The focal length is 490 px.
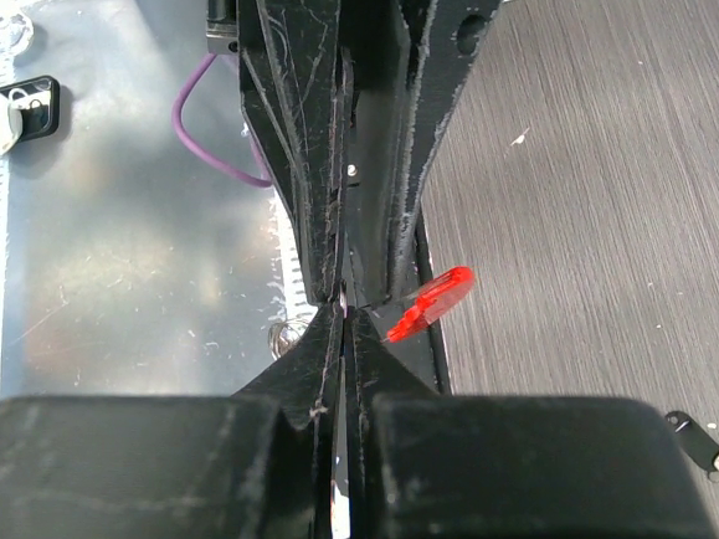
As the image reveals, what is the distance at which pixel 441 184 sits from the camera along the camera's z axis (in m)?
0.454

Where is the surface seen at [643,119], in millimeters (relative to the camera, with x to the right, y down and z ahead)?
(250, -132, 425)

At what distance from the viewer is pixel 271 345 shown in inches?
18.03

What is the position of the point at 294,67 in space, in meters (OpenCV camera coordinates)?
(-0.015, -0.045, 0.108)

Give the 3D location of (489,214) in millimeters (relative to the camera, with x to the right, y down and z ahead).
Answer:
(117, -50, 439)

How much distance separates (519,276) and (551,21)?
25.1 cm

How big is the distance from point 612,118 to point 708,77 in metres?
0.085

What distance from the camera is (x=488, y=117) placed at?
0.456 m

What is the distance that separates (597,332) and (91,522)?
0.430 meters

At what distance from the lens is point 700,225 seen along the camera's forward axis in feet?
1.309

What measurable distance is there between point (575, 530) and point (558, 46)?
51.2cm

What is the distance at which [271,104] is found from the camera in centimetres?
14.5

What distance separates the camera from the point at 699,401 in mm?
377

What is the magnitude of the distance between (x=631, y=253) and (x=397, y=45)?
0.365m

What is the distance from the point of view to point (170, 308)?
0.488 meters

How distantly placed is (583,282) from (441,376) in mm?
144

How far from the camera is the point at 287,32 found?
0.339 feet

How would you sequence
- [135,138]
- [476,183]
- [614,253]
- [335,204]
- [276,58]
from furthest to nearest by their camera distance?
1. [135,138]
2. [476,183]
3. [614,253]
4. [335,204]
5. [276,58]

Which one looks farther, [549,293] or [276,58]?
[549,293]

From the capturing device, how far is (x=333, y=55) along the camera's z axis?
0.356ft

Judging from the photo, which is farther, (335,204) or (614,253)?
(614,253)

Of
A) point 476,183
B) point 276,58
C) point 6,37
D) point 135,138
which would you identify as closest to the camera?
point 276,58

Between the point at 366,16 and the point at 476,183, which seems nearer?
the point at 366,16
